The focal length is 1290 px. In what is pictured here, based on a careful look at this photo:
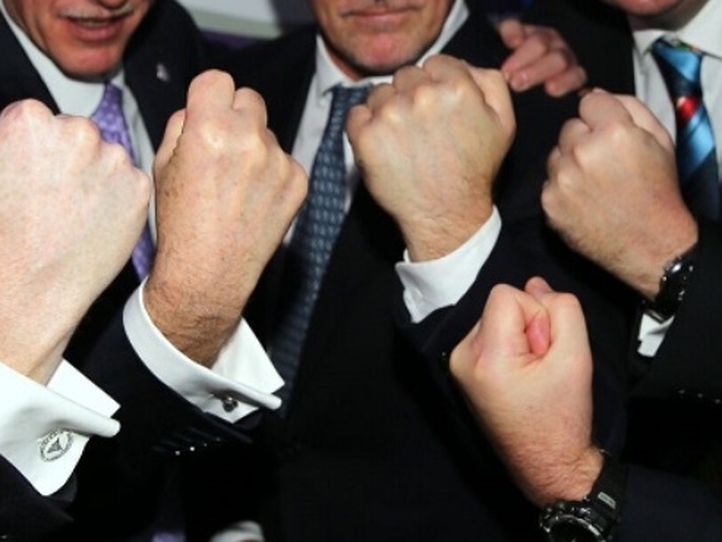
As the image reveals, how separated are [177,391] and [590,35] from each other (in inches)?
61.3

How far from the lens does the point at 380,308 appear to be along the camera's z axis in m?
2.32

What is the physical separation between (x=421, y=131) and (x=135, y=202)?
497 millimetres

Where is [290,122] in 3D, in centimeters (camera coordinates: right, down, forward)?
(-15, -31, 269)

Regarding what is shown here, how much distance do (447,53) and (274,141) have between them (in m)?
1.01

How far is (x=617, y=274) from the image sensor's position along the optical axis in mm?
2058

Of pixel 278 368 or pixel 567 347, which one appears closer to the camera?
pixel 567 347

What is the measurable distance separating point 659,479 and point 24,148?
1.02 meters

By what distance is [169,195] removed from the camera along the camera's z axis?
168cm

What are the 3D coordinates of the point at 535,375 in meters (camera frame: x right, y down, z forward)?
(0.23, 0.14, 1.73)

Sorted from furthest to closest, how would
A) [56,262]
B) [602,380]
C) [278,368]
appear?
[278,368] > [602,380] > [56,262]

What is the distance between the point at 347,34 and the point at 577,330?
1.04 m

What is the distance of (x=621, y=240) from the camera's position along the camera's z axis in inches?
79.1

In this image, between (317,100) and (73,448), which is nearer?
(73,448)

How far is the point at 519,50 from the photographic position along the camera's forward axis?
2562 mm

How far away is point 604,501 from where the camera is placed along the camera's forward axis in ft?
6.05

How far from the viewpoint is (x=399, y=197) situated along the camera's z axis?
74.6 inches

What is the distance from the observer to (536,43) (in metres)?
2.59

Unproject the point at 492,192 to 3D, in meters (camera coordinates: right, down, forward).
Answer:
(0.23, -0.14, 2.22)

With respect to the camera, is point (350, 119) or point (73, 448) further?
point (350, 119)

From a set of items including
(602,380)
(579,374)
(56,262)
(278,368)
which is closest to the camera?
(56,262)

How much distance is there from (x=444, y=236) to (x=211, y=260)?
0.41 meters

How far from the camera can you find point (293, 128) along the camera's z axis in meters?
2.69
